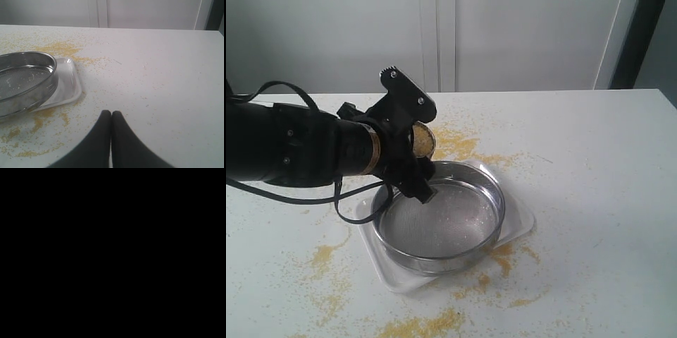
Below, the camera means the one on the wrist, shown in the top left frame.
Question: What's the along-axis gap between the gripper tips and the sieve at (24, 78)?
Answer: 0.302 m.

Question: What's the sideways correction so the jaws line up with the tray at (70, 82)?
Answer: Left: 0.097 m.

Question: Would a 0.6 m advance of the TCP along its approach vector fall short of the tray at (70, 82)? (Y/N)
Answer: N.

Question: From the wrist camera, does the sieve at (24, 78) show up left or right of the gripper?
Answer: Left.

